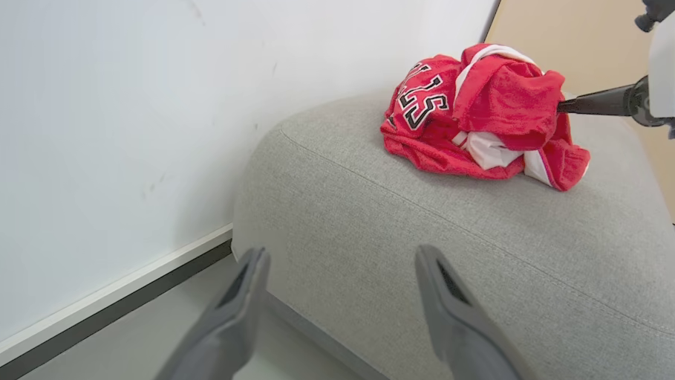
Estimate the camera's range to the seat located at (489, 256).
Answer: That's 14.0 in.
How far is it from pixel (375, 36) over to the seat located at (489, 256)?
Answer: Best guess: 24.8 in.
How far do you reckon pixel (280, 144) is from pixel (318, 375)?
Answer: Roughly 14.0 in.
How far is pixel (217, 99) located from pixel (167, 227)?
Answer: It's about 8.3 in.
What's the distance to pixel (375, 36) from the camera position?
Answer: Roughly 32.9 in from the viewpoint.
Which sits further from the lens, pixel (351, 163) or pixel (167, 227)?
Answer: Pixel (167, 227) is further.
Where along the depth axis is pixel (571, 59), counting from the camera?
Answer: I'd say 52.4 in.
